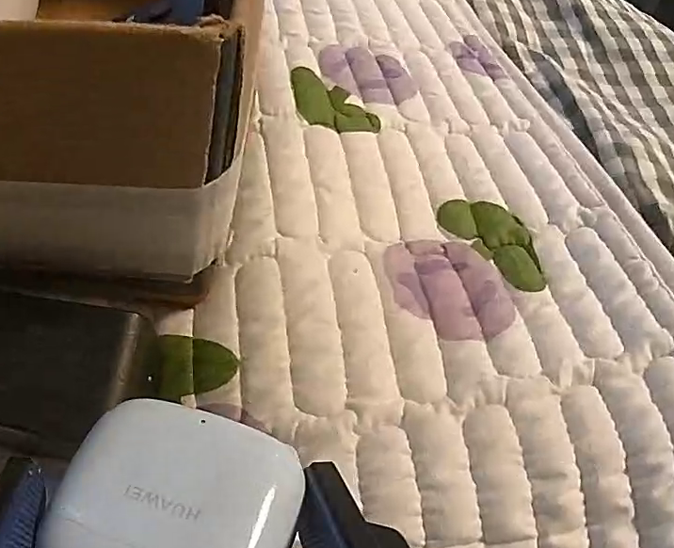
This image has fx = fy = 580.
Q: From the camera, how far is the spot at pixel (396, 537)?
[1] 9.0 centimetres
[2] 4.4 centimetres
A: [1]
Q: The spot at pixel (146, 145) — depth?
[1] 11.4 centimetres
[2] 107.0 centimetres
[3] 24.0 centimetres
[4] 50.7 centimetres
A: [1]
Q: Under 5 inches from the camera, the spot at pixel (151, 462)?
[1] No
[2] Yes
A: [2]
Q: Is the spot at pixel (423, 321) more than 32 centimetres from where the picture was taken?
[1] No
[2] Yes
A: [1]
